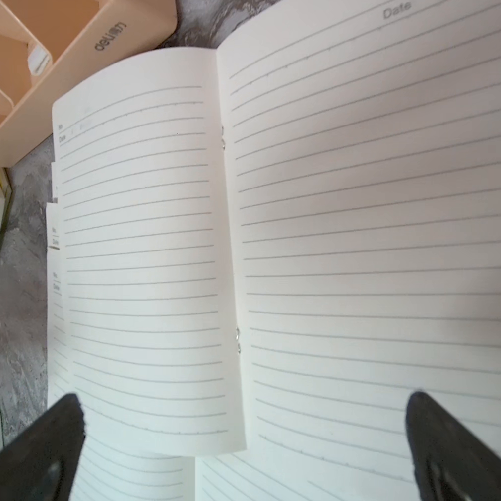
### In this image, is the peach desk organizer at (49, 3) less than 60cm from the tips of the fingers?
Yes.

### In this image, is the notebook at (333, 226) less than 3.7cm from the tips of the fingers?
No.

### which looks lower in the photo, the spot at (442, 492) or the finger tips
The spot at (442, 492).

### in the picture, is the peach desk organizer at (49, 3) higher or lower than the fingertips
Higher.

